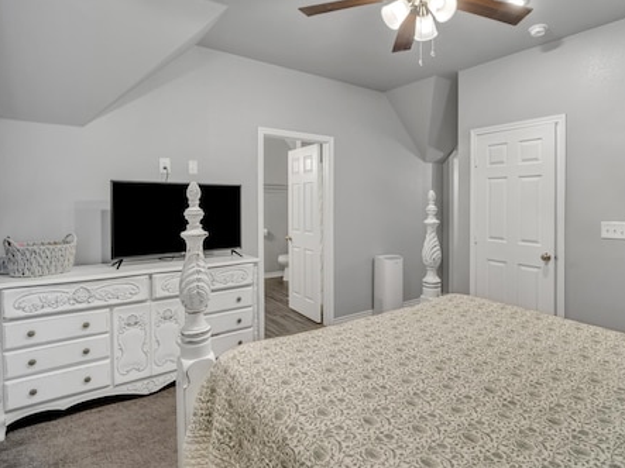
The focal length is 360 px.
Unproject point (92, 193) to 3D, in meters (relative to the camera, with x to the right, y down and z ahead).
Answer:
(-1.60, -0.31, 2.86)

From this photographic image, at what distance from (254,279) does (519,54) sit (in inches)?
120

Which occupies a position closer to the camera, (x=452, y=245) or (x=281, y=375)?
(x=281, y=375)

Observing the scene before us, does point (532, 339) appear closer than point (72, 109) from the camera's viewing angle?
Yes

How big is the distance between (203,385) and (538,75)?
11.0ft

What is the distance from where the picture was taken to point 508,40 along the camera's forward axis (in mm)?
2708

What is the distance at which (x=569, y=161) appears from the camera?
2695mm

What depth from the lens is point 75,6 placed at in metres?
2.19

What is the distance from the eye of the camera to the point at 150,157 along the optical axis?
301 cm

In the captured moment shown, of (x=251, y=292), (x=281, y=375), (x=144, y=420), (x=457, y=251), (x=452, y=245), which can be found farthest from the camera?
(x=452, y=245)

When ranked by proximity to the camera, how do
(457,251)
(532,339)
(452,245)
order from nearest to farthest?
1. (532,339)
2. (457,251)
3. (452,245)

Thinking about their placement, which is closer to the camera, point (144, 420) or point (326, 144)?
point (144, 420)

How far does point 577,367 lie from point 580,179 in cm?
203

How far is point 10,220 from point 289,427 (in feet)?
8.50

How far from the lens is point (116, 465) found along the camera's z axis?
2042 millimetres

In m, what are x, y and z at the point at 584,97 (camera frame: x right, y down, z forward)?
(2.16, -1.08, 2.56)

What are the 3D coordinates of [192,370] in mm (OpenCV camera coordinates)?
(-456, 527, 1524)

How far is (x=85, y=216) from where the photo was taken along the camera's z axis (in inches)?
113

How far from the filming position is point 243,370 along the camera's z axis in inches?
53.0

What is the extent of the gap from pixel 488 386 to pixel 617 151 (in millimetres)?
2396

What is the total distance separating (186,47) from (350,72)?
1606 mm

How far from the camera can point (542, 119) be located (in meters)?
2.80

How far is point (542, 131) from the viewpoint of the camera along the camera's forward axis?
9.24 feet
